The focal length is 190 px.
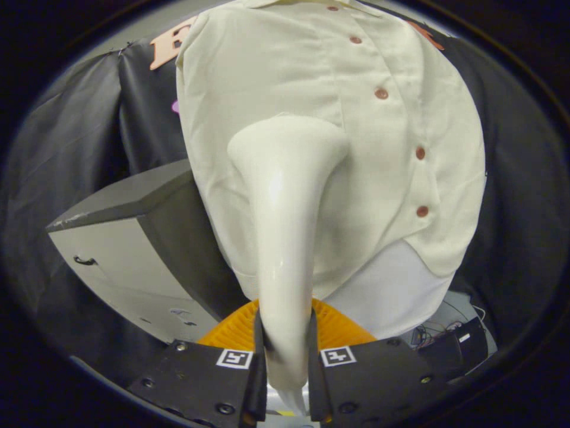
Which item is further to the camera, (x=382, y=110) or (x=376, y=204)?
(x=376, y=204)

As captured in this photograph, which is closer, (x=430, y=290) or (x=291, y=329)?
(x=291, y=329)

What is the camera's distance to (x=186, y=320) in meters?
0.278

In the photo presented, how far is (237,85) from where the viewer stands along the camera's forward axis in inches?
5.83

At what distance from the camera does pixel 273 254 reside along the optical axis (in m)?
0.104

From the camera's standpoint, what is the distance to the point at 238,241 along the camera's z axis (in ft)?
0.727

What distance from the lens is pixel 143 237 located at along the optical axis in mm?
158

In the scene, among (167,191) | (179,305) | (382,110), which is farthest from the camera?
(179,305)

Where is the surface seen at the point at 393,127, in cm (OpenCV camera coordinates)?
(10.6, -10.0, 15.4)

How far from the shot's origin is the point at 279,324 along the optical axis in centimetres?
9.5

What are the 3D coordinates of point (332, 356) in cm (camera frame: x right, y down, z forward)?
(1.9, 6.7, 5.8)

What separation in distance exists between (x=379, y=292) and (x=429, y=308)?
0.515 ft

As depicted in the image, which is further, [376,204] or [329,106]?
[376,204]

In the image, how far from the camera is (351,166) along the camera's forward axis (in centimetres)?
17.8

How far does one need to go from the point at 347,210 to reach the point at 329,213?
0.019 meters

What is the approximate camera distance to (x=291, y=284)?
10.0cm

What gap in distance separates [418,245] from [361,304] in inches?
5.16

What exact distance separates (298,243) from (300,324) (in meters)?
0.056

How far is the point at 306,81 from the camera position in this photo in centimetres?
14.5

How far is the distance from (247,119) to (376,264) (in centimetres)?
24.4

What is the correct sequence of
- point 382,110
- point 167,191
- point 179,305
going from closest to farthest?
point 382,110 → point 167,191 → point 179,305

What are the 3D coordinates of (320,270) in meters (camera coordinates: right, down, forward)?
(0.044, 0.078, 0.225)

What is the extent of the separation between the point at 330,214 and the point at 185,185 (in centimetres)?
16.9
